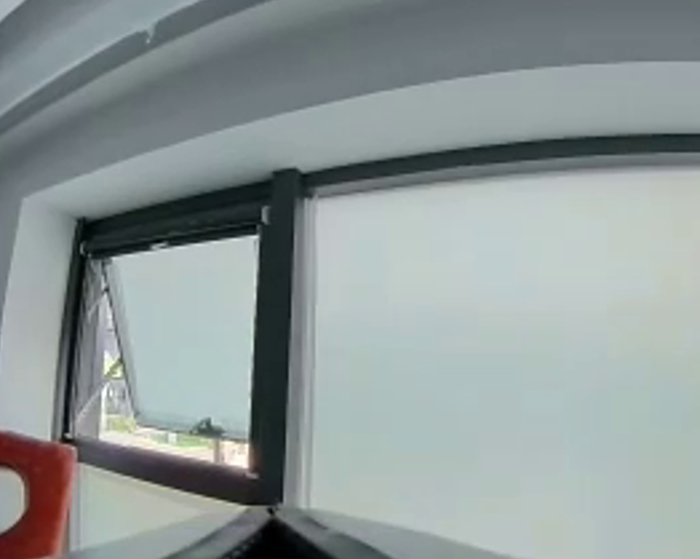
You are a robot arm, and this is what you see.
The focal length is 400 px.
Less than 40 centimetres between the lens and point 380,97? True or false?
false
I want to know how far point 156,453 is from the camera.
107 centimetres
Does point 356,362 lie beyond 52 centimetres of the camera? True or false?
true
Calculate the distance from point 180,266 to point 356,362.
72 centimetres
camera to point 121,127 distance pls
102 centimetres
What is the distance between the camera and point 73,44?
76 centimetres
